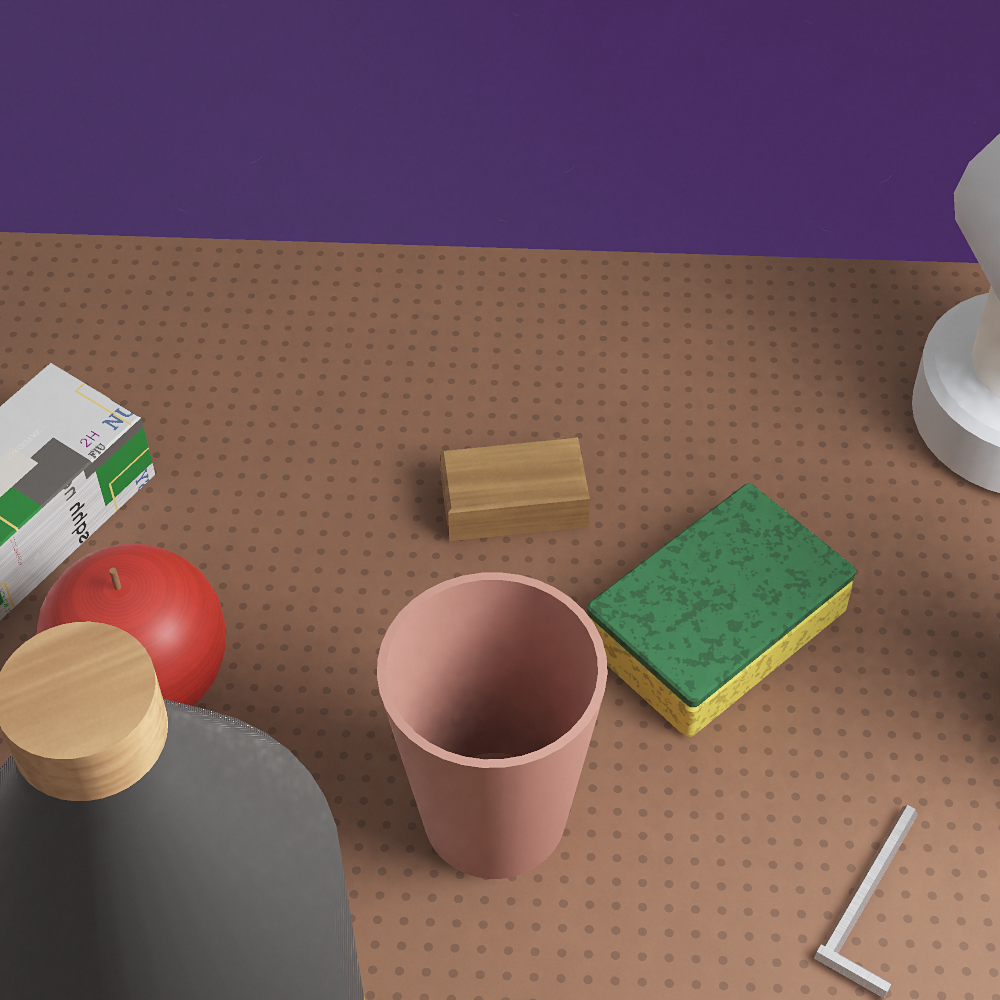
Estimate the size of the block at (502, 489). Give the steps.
Real size ~ 5.7 cm
Endpoints: (443, 496), (586, 481)
Apparent size = sqrt((586 - 443)**2 + (496 - 481)**2) = 144 px
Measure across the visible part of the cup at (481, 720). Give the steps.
Real size ~ 6.9 cm
Endpoints: (380, 691), (586, 751)
Apparent size = sqrt((586 - 380)**2 + (751 - 691)**2) = 215 px
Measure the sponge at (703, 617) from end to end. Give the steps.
Real size ~ 9.2 cm
Endpoints: (626, 681), (809, 530)
Apparent size = sqrt((809 - 626)**2 + (681 - 530)**2) = 237 px
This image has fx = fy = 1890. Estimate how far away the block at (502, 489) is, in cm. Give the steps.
Depth = focal length * real size / apparent size = 1890 * 5.7 / 144 = 74.8 cm
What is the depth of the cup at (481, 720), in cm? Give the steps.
Depth = focal length * real size / apparent size = 1890 * 6.9 / 215 = 60.7 cm
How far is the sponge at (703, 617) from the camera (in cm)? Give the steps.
Depth = focal length * real size / apparent size = 1890 * 9.2 / 237 = 73.4 cm
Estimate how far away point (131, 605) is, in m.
0.664
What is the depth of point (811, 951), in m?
0.649
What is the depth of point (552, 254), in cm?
85.4
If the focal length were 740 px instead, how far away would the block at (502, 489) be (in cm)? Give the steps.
Depth = focal length * real size / apparent size = 740 * 5.7 / 144 = 29.3 cm
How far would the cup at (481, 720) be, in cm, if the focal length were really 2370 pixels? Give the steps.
Depth = focal length * real size / apparent size = 2370 * 6.9 / 215 = 76.1 cm
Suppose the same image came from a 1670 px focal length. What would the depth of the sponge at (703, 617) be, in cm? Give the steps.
Depth = focal length * real size / apparent size = 1670 * 9.2 / 237 = 64.8 cm
